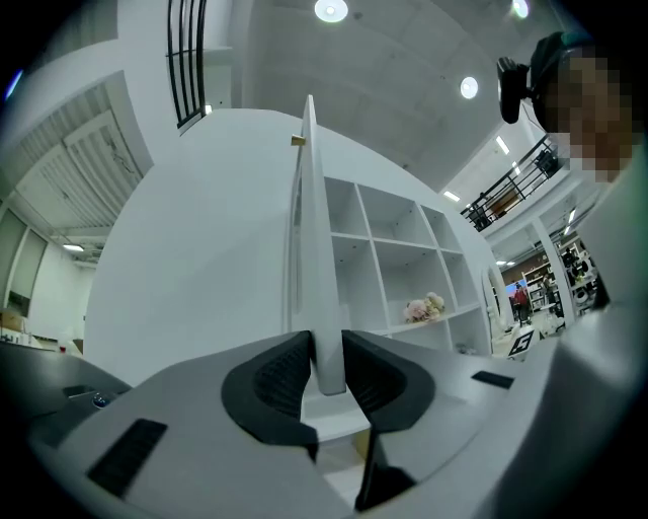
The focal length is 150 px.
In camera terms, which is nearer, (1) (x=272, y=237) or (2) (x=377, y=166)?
(1) (x=272, y=237)

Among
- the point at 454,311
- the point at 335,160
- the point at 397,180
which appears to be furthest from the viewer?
the point at 397,180

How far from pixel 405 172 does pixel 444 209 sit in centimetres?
65.7

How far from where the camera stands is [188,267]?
1.850 ft

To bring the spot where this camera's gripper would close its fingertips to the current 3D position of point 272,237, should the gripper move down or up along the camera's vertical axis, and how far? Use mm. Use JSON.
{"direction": "up", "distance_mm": 158}

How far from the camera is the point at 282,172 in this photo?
38.17 inches

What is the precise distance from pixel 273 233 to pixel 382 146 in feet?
16.190

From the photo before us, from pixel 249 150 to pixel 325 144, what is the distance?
754mm

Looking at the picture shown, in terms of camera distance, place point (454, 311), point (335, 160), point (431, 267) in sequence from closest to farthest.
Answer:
point (454, 311), point (431, 267), point (335, 160)

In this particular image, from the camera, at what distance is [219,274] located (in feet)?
1.954

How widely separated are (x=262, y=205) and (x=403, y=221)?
0.859 metres

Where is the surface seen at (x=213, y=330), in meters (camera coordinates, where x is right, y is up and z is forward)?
(-0.439, -0.290, 0.498)

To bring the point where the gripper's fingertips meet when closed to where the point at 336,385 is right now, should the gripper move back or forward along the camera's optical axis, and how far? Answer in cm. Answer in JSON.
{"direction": "back", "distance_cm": 1.9}

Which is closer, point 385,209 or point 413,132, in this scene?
point 385,209

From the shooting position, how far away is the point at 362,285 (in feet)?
1.916

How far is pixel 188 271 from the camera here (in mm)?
557

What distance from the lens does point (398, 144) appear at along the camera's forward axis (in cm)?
372.4

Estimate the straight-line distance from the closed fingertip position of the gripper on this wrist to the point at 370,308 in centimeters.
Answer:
46.5

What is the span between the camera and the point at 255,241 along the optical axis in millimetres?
706

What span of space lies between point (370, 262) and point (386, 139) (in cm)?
502.1

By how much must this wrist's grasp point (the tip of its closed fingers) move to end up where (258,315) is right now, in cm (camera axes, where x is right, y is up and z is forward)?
(-27.2, -18.2, 46.7)

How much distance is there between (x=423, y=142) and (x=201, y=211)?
576.8cm

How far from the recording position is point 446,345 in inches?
28.99

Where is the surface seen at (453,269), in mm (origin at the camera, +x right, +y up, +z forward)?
(824, -68, 797)

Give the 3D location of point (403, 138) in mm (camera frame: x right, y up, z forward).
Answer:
(2394, 3591, 3550)

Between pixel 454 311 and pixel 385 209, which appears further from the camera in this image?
pixel 385 209

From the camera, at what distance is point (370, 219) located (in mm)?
922
